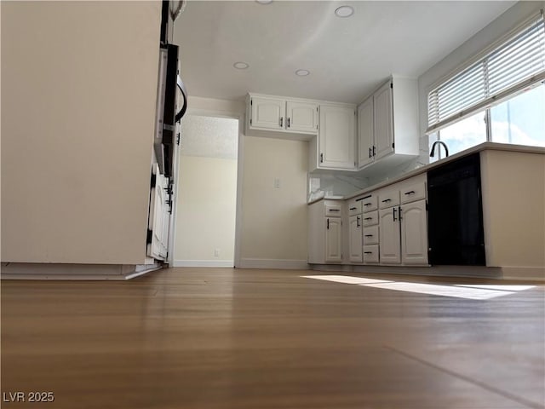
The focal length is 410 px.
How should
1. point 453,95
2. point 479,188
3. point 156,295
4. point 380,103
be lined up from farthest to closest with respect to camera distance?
1. point 380,103
2. point 453,95
3. point 479,188
4. point 156,295

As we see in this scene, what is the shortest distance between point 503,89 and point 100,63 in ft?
10.00

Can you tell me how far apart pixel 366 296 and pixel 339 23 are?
10.4 ft

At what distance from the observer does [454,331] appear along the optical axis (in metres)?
0.38

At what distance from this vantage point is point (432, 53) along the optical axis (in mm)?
3920

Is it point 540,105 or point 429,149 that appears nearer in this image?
point 540,105

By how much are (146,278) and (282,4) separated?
2579 mm

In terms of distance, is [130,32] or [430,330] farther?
[130,32]

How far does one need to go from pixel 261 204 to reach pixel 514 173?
9.84 ft

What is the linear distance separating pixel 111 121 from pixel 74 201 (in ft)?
0.99

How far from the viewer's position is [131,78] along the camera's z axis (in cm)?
144

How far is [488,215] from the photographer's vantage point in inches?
95.5

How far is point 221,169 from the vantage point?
822 centimetres

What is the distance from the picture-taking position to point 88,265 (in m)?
1.33

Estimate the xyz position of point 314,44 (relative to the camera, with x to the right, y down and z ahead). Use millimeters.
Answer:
(395, -1496, 3803)

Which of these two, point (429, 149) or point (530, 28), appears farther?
point (429, 149)

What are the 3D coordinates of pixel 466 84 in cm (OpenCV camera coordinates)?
(177, -109, 370)

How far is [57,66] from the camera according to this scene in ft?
4.50

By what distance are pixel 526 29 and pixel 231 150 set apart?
17.9 feet

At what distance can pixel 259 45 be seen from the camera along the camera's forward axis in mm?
3844

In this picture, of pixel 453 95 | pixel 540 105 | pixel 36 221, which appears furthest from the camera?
pixel 453 95

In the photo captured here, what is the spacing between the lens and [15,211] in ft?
4.18

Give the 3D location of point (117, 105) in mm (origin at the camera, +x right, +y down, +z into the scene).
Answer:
(-541, -345, 1412)
